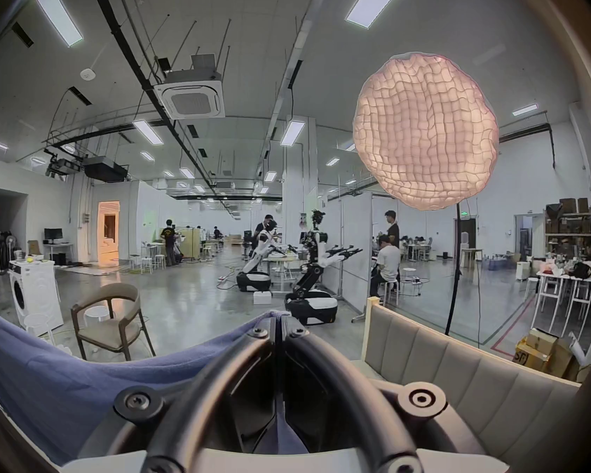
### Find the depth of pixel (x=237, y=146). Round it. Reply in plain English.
Seen from the camera, pixel (x=237, y=146) lies at a depth of 7.3m.

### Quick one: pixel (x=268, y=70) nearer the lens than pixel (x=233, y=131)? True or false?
true

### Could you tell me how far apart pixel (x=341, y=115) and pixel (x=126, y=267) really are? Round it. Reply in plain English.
In the real scene, pixel (x=341, y=115) and pixel (x=126, y=267) are separated by 8.7m, point to point.

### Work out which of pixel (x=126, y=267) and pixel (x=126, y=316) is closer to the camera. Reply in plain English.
In the depth comparison of pixel (x=126, y=267) and pixel (x=126, y=316), the closer one is pixel (x=126, y=316).

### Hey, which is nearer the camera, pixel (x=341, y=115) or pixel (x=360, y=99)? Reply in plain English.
Comparing how far pixel (x=341, y=115) and pixel (x=360, y=99) are from the camera, the nearer is pixel (x=360, y=99).

